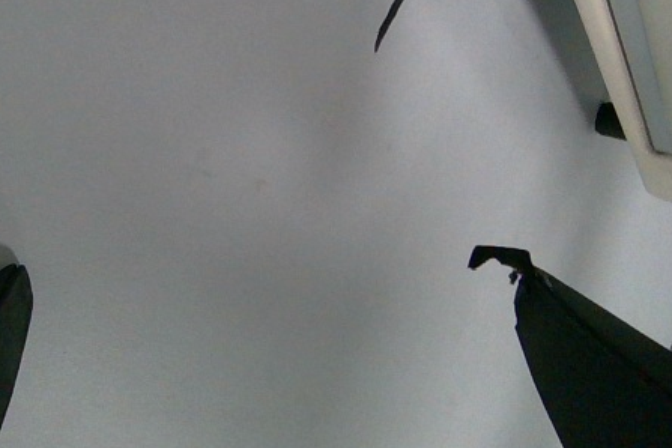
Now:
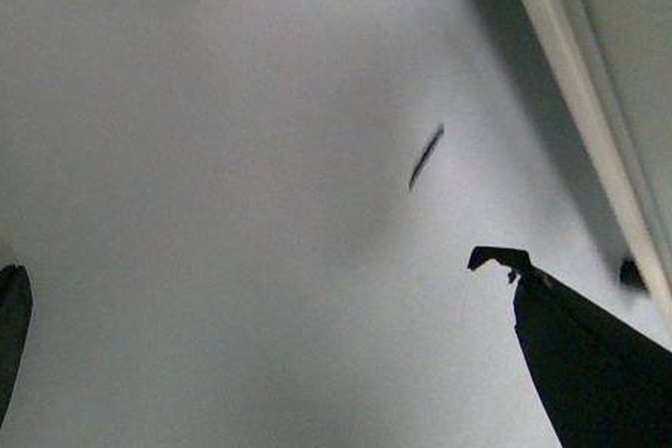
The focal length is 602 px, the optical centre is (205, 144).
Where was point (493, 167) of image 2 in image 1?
[469, 17]
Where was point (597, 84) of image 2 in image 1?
out of view
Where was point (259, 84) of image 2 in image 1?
out of view
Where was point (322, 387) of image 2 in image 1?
[291, 264]
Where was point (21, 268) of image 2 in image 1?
on the gripper
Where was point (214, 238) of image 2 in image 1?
[158, 128]
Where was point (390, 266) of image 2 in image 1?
[358, 135]
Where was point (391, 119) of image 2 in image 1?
out of view
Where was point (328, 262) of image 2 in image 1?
[290, 138]
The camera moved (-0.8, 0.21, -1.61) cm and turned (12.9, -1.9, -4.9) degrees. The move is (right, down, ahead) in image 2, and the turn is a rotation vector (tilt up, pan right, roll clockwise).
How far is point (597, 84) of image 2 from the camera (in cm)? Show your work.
Match in image 1: out of view, so can't triangulate
Depth ~ 16.6 cm
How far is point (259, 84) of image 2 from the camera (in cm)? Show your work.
Match in image 1: out of view, so can't triangulate
Depth ~ 13.5 cm
